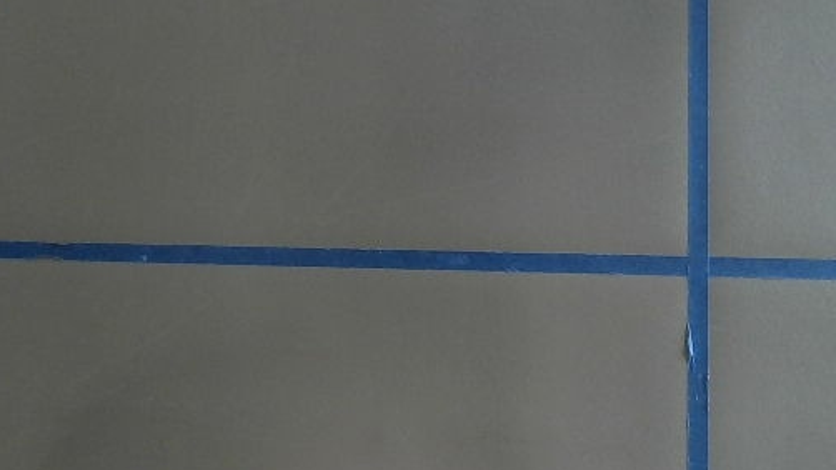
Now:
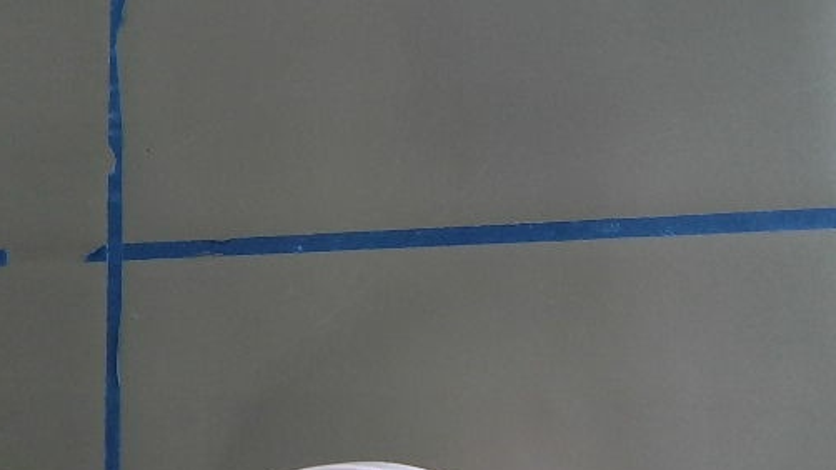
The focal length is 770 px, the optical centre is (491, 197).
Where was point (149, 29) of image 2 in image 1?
[8, 20]
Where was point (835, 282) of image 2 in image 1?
[664, 327]
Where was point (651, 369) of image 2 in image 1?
[486, 401]
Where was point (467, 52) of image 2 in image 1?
[332, 75]
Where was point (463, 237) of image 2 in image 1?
[312, 259]
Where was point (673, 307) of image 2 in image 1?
[511, 342]
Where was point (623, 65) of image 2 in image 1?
[483, 102]
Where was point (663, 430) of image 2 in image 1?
[492, 463]
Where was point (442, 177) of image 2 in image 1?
[296, 197]
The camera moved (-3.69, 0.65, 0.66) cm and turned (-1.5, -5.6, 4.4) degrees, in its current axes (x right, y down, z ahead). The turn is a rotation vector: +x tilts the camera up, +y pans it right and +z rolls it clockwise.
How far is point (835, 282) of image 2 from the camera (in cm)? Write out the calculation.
Match in image 1: (664, 327)
Lens distortion: small
Without the rotation = (664, 327) rotated by (1.5, 5.6, -4.4) degrees = (753, 293)
Parallax in x = 753 - 835 = -82 px
Pixels from centre = 753 - 491 = 262 px
Depth = (focal length * move right - pixels from centre * move ahead) / parallax = (770 * (-3.69) - 262 * 0.66) / (-82) = (-2841.3 - 172.92) / (-82) = -3014.22 / (-82) = 36.8 cm
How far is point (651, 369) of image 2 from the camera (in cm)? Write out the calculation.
Match in image 1: (486, 401)
Lens distortion: small
Without the rotation = (486, 401) rotated by (1.5, 5.6, -4.4) degrees = (576, 377)
Parallax in x = 576 - 651 = -75 px
Pixels from centre = 576 - 491 = 85 px
Depth = (focal length * move right - pixels from centre * move ahead) / parallax = (770 * (-3.69) - 85 * 0.66) / (-75) = (-2841.3 - 56.1) / (-75) = -2897.4 / (-75) = 38.6 cm
